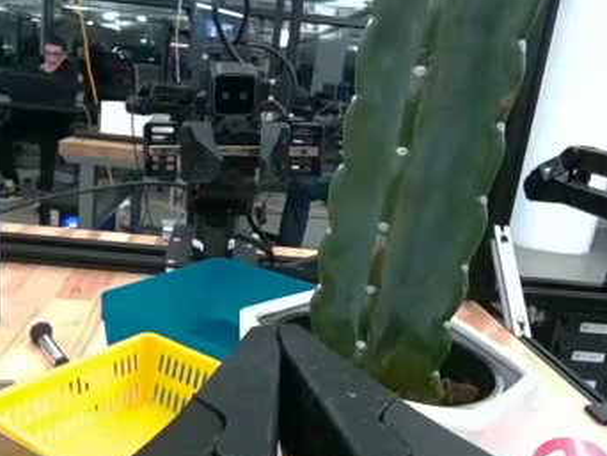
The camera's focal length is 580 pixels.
> Shift the hand to face the yellow basket located at x=86, y=414: how much over and up or down, in cm? Count right and up as positive.
(-11.3, -19.3)
> Determine if the end effector, advanced 10 cm along its pointing direction, would still be short of the yellow basket located at x=86, y=414.
yes
